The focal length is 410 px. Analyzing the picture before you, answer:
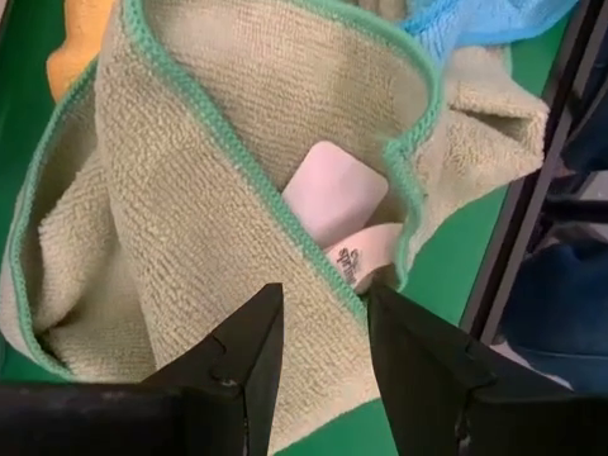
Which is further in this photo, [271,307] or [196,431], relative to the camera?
[271,307]

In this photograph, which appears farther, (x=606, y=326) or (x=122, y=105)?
(x=606, y=326)

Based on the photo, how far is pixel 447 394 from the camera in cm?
6.4

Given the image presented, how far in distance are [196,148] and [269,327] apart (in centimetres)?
5.5

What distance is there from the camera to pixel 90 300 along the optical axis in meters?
0.14

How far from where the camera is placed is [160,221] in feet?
0.36

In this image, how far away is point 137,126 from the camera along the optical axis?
0.10 metres

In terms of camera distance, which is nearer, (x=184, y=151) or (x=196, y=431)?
(x=196, y=431)

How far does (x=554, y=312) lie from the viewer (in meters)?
0.42

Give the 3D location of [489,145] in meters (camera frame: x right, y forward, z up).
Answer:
(0.064, 0.146, 0.029)

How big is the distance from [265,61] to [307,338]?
0.272ft

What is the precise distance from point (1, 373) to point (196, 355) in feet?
0.53

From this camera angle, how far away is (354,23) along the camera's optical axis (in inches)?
4.60

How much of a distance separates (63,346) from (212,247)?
0.07 meters

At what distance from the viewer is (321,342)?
12.6 centimetres

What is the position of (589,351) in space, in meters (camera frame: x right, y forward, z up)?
(0.255, 0.382, -0.111)

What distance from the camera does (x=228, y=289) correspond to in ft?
0.39

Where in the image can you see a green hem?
(246, 161)
